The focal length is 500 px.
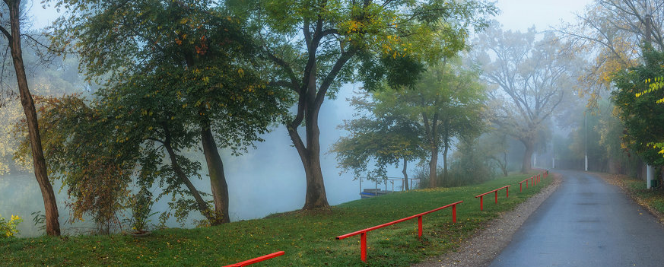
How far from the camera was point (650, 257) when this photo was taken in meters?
8.80

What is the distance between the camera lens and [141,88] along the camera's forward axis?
49.8 ft

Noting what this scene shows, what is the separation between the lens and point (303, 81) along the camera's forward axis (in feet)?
61.3

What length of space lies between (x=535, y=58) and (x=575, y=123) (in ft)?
80.8

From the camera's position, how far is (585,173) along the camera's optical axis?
46829mm

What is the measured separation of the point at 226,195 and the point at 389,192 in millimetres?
21586

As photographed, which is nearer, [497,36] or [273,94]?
[273,94]

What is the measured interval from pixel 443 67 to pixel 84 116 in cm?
2386

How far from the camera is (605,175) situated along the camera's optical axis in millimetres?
42811

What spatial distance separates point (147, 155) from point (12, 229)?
4.76 metres

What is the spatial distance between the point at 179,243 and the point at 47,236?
281 cm

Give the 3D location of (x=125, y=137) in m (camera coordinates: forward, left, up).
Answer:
(14.76, 5.99, -0.12)

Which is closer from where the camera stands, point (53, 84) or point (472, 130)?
point (472, 130)

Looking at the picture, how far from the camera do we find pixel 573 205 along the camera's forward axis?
60.6 ft

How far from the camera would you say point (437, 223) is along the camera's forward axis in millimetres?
13677

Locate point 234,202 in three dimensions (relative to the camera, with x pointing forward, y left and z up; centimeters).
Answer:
(4627, 896, -642)

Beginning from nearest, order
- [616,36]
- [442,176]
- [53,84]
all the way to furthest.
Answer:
1. [616,36]
2. [442,176]
3. [53,84]

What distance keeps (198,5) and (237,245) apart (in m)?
8.42

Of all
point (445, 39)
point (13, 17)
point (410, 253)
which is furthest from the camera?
point (445, 39)

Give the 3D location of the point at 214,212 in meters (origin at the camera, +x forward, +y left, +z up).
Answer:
(18.20, 4.26, -2.88)

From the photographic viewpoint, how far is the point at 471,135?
3738cm

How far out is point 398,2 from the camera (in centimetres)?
1809

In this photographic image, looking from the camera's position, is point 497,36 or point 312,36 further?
point 497,36
